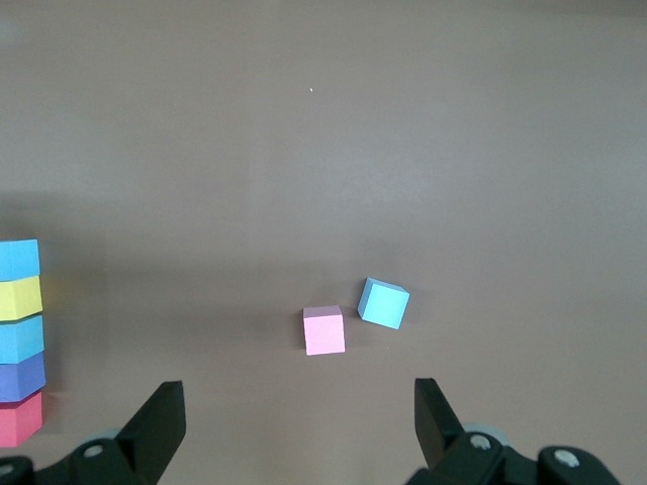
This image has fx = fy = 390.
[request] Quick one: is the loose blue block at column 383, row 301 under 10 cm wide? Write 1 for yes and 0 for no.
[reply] 1
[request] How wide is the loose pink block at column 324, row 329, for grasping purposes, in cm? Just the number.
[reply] 6.0
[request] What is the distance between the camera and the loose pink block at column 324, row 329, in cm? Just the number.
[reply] 60.8
